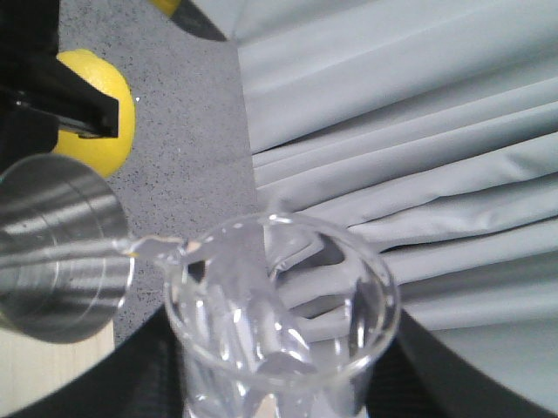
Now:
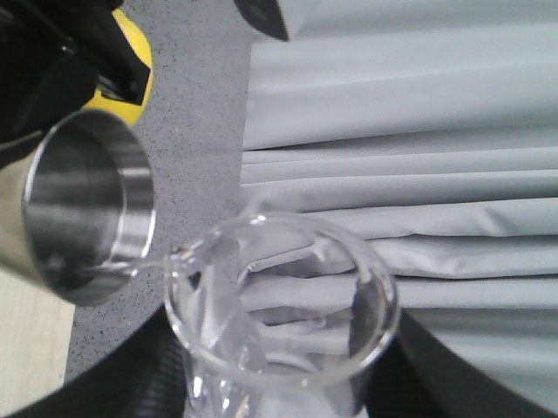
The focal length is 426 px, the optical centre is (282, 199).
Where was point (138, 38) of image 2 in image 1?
[107, 73]
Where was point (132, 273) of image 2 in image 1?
[119, 304]
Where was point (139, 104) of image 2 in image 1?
[115, 136]
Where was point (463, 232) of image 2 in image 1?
[488, 183]
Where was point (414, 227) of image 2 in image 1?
[437, 190]
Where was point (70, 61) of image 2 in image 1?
[23, 114]
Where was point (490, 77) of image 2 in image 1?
[482, 19]
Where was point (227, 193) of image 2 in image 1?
[245, 199]
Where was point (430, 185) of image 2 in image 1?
[444, 144]
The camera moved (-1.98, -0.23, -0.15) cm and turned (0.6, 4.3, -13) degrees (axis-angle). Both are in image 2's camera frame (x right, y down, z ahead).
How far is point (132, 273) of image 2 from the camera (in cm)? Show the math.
In image 1: (119, 304)
Lens distortion: small
Without the rotation = (119, 304) rotated by (-0.6, -4.3, 13) degrees = (60, 268)
Parallax in x = 60 - 132 = -72 px
Pixels from centre = 60 - 282 = -222 px
Depth = (focal length * move right - pixels from centre * move ahead) / parallax = (426 * (-1.98) - (-222) * (-0.15)) / (-72) = (-843.48 - 33.3) / (-72) = -876.78 / (-72) = 12.2 cm
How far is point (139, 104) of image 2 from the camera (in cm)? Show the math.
In image 1: (115, 136)
Lens distortion: small
Without the rotation = (115, 136) rotated by (-0.6, -4.3, 13) degrees = (96, 98)
Parallax in x = 96 - 139 = -43 px
Pixels from centre = 96 - 282 = -186 px
Depth = (focal length * move right - pixels from centre * move ahead) / parallax = (426 * (-1.98) - (-186) * (-0.15)) / (-43) = (-843.48 - 27.9) / (-43) = -871.38 / (-43) = 20.3 cm
